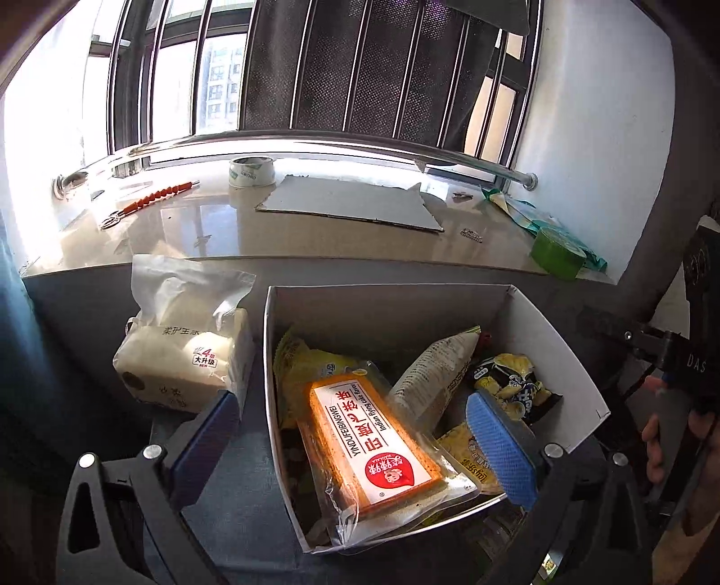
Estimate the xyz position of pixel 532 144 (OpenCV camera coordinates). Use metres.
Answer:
(0.581, -0.549, 0.642)

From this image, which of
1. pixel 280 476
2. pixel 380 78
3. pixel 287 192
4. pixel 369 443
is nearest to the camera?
pixel 280 476

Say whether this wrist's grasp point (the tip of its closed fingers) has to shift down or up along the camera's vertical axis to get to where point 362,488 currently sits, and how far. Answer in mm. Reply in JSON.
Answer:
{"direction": "down", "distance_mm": 58}

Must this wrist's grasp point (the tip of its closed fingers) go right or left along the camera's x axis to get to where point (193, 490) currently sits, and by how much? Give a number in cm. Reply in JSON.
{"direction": "left", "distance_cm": 4.9}

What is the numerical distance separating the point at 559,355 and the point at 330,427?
248 mm

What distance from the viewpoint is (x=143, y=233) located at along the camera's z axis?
0.29 m

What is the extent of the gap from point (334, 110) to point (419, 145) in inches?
9.21

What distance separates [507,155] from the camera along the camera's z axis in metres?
0.71

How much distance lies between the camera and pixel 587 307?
1.483 feet

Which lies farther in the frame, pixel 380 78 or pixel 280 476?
pixel 380 78

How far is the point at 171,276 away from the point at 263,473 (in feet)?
0.68

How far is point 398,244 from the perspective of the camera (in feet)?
1.11

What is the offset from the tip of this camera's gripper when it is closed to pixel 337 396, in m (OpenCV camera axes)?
(-0.013, 0.027, 0.066)

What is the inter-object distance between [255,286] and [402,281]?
16.4cm

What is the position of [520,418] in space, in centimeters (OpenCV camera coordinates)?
(17.0, 10.9, 23.1)

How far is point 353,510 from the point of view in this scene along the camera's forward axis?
4.49 inches

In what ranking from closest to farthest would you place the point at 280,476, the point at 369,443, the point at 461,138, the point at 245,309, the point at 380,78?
the point at 280,476, the point at 369,443, the point at 245,309, the point at 380,78, the point at 461,138

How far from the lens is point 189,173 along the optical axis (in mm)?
507

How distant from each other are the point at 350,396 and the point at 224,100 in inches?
26.84

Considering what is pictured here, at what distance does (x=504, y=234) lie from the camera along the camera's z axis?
46.0 cm

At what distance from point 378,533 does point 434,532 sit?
0.14 metres

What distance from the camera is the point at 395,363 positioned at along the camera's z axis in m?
0.33

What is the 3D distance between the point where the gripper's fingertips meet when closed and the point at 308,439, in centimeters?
7.5

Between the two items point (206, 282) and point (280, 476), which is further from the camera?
point (206, 282)

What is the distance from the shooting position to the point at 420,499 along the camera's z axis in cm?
12.0

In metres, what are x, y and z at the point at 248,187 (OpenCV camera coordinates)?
(-0.194, -0.227, 0.443)

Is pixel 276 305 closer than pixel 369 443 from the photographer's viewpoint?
No
